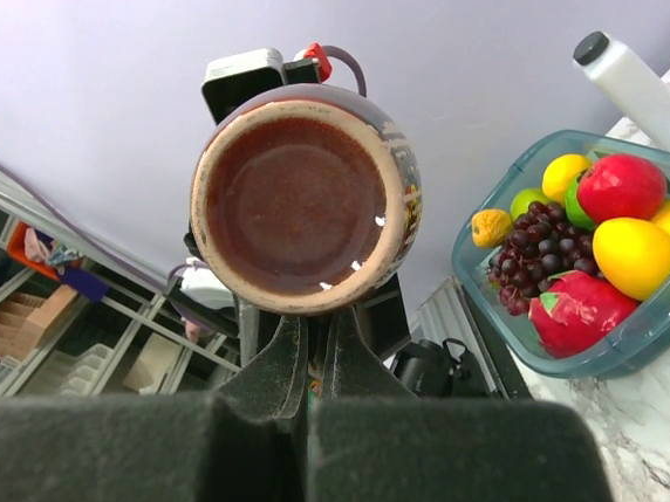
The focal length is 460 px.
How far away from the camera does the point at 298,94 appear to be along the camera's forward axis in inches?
3.86

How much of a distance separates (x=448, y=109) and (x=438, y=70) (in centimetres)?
5.9

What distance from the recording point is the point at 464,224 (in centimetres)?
72.4

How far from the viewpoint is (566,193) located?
0.575m

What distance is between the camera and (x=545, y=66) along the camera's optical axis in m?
0.666

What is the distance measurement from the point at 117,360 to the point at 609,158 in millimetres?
2527

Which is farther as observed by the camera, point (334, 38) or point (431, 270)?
point (431, 270)

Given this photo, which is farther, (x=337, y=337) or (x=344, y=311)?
(x=344, y=311)

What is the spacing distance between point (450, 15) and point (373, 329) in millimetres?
581

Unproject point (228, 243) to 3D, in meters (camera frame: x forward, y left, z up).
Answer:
(0.109, 0.025, 0.002)

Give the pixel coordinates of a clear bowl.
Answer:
(651,328)

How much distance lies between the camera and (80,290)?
244.4 centimetres

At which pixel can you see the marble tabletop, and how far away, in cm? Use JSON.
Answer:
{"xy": [669, 451], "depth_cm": 38.1}

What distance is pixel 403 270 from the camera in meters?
0.835

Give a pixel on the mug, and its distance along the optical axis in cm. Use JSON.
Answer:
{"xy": [300, 205], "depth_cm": 10.7}

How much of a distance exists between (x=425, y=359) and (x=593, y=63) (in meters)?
0.380

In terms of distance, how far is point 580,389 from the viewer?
1.597 ft

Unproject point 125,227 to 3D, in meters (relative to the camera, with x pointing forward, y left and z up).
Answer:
(0.786, 0.356, 0.040)

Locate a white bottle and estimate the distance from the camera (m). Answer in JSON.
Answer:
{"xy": [636, 90], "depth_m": 0.489}

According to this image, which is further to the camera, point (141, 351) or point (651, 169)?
point (141, 351)

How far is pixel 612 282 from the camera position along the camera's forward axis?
43.3 cm
